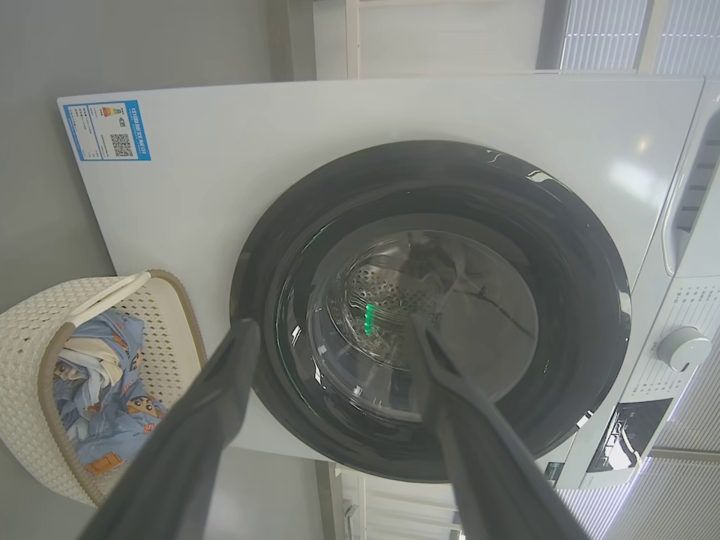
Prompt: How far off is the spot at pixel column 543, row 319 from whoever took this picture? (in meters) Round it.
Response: Somewhere near 0.45m.

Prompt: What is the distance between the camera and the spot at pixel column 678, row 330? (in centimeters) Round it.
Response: Depth: 45cm.

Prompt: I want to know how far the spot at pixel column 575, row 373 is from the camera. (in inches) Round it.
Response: The spot at pixel column 575, row 373 sits about 18in away.

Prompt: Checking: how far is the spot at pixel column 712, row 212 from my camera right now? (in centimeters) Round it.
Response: Depth: 39cm.

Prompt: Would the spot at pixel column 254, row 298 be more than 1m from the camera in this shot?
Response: no

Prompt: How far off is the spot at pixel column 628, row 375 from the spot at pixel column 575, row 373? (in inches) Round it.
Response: About 4in, straight-line.

